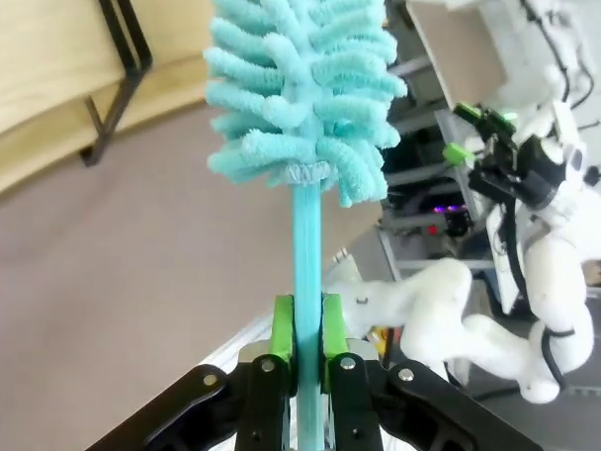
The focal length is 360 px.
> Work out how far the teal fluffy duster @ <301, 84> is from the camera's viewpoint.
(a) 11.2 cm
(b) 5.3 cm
a
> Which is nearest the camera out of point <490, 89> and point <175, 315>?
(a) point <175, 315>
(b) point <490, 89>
a
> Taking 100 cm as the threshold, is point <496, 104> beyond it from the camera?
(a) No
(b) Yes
b
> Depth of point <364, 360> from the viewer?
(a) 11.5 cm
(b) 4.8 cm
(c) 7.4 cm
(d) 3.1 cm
a
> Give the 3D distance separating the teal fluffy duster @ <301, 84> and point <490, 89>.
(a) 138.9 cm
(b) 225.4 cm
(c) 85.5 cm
b
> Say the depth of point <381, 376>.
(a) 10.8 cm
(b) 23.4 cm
a
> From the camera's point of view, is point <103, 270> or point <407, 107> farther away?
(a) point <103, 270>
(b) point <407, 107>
b
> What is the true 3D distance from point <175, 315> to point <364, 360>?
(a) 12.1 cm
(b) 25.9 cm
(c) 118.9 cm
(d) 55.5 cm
d
